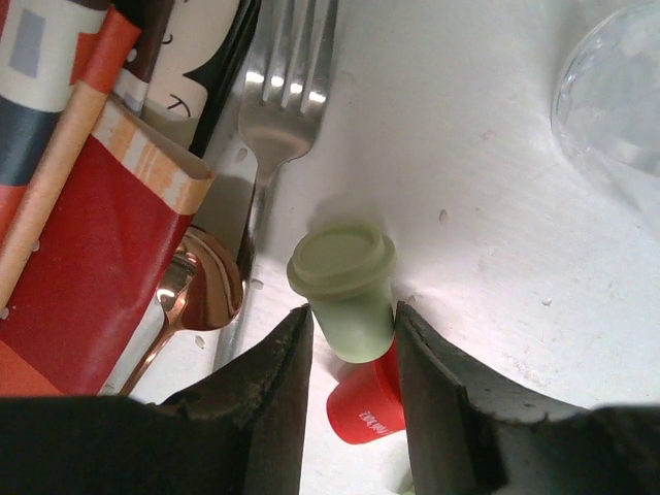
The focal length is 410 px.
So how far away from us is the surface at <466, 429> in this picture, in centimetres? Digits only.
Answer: 6.6
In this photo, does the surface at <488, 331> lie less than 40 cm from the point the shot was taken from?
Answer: yes
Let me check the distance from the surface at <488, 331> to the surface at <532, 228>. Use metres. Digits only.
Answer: 0.046
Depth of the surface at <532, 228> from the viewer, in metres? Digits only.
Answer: 0.144
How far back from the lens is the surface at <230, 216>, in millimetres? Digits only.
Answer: 144
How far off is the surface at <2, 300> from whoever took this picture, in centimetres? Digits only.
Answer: 13.6
